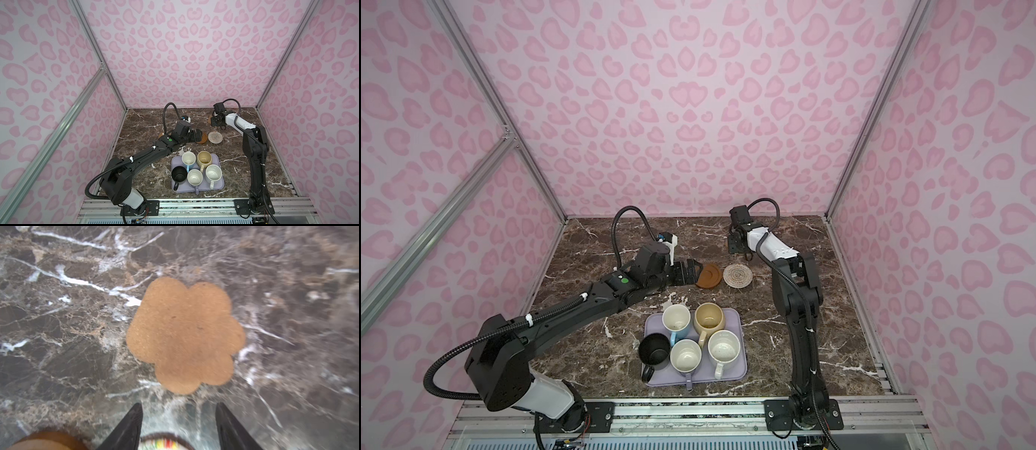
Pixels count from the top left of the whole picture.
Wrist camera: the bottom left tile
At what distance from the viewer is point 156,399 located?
5.42 inches

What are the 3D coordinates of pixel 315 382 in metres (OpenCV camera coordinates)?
(0.160, 0.049, 0.147)

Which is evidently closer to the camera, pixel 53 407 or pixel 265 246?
pixel 53 407

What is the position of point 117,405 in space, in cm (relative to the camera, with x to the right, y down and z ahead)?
(-6.5, 6.8, 13.5)

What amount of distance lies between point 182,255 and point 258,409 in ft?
0.616

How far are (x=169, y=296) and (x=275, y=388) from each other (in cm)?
15.4

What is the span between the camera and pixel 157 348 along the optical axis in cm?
13.4

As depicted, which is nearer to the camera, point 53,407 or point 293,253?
point 53,407

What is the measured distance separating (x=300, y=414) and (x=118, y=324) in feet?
0.747

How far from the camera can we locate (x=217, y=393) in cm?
14.1

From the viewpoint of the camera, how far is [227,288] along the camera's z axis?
5.82 inches

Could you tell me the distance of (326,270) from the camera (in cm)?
15.5

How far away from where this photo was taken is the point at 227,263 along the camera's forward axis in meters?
0.149

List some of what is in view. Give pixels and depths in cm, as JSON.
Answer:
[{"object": "tan flower-shaped coaster", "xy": [184, 334], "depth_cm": 13.6}]

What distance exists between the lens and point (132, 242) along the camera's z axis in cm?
14.6

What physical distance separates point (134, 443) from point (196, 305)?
4.81 inches

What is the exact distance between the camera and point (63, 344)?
0.136 meters
